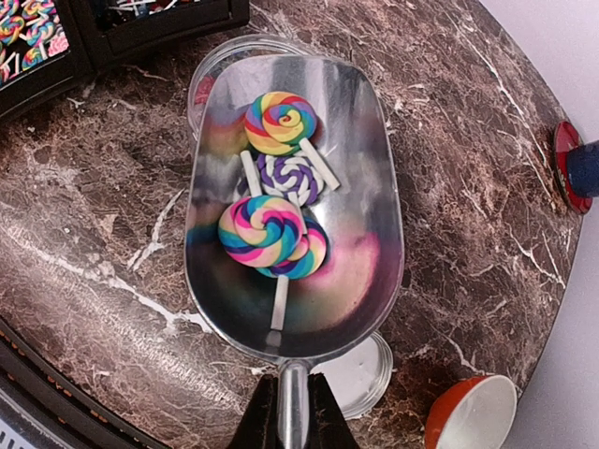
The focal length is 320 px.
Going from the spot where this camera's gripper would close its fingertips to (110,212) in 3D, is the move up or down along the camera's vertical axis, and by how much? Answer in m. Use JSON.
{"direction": "up", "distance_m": 0.061}

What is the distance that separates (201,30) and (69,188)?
156mm

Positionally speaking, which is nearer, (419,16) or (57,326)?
(57,326)

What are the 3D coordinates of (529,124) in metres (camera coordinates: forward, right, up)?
(0.362, 0.348, 0.146)

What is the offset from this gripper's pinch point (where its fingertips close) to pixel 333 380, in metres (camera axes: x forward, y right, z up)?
(0.152, 0.036, -0.078)

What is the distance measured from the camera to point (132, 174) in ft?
0.731

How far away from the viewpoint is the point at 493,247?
315 mm

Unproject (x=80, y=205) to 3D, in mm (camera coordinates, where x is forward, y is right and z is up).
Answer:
(209, -161, 15)

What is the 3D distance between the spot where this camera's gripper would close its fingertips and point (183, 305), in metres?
0.155

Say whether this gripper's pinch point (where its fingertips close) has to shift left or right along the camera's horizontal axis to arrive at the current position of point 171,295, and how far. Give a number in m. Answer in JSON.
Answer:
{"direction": "left", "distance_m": 0.089}

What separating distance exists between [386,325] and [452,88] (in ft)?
0.903

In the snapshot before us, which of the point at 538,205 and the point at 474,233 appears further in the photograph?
the point at 538,205

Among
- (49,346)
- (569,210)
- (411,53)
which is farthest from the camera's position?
(569,210)

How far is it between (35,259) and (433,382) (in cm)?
38.1

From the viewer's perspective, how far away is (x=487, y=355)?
303 millimetres

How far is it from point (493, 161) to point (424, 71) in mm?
135

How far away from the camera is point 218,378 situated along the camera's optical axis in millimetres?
226

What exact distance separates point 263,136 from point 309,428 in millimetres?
160

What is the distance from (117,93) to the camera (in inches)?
8.77

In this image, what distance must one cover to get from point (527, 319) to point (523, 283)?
0.051 metres

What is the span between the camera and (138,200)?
0.731ft

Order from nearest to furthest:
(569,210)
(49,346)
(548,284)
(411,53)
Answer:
(49,346)
(411,53)
(548,284)
(569,210)

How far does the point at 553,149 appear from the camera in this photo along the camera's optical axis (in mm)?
360

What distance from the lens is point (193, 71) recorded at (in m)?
0.242

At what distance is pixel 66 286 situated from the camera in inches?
7.91

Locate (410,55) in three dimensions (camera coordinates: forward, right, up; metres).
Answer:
(0.307, 0.134, 0.189)

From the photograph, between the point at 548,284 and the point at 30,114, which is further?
the point at 548,284
